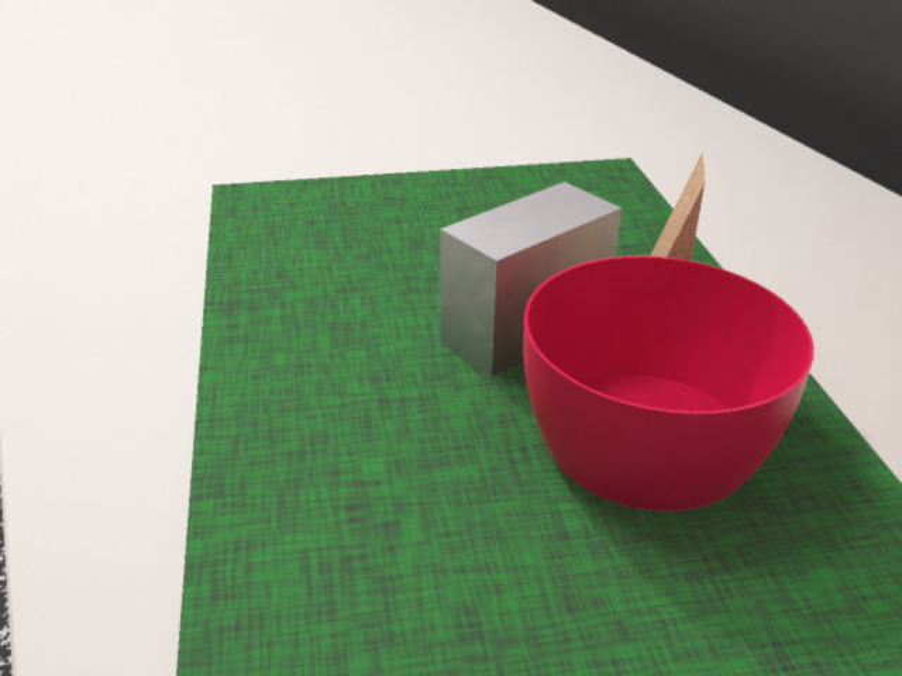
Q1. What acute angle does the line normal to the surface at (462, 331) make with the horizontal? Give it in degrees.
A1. around 0 deg

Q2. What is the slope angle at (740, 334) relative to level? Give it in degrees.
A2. around 81 deg

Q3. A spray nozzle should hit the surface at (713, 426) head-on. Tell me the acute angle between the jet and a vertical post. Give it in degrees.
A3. around 89 deg

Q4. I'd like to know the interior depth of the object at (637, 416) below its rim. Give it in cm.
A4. around 8cm

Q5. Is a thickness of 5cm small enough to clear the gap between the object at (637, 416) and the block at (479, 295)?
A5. no

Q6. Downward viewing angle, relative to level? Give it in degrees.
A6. around 34 deg

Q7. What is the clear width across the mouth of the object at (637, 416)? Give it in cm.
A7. around 15cm

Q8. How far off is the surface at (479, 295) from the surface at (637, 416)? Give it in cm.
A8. around 16cm

